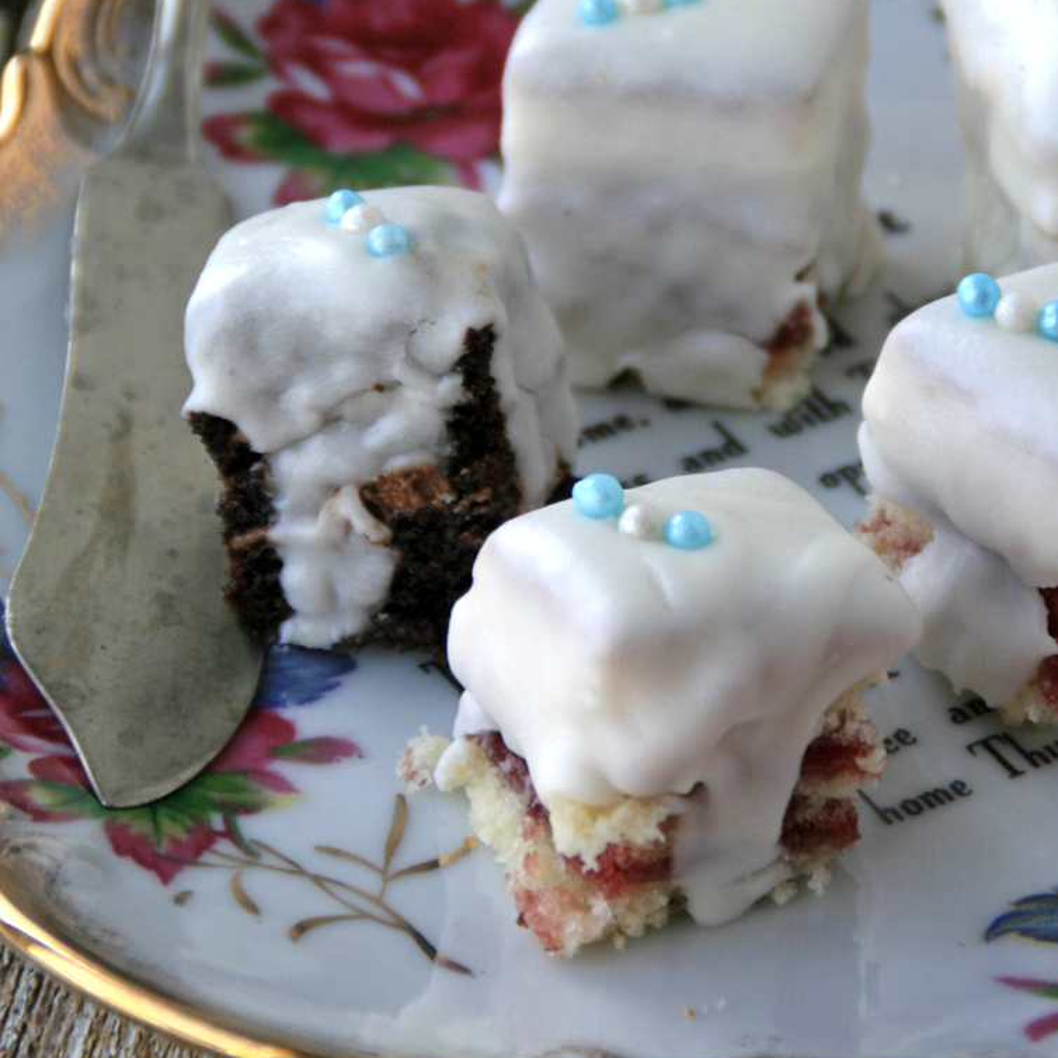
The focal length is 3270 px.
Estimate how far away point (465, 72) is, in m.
0.30
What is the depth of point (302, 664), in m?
0.25
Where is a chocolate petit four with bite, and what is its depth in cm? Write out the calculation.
Location: (373, 409)
Endpoints: (338, 643), (402, 187)
Span in the image = sqrt((402 - 338)^2 + (643 - 187)^2) = 460 px
Real span: about 3.5 cm
Depth = focal length * real span / span in the image = 3270 * 3.5 / 460 = 24.9 cm
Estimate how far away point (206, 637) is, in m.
0.25
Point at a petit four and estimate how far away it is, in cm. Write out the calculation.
Location: (667, 698)
Endpoints: (517, 900), (814, 504)
Span in the image = sqrt((814 - 517)^2 + (900 - 504)^2) = 495 px
Real span: about 3.4 cm
Depth = focal length * real span / span in the image = 3270 * 3.4 / 495 = 22.5 cm
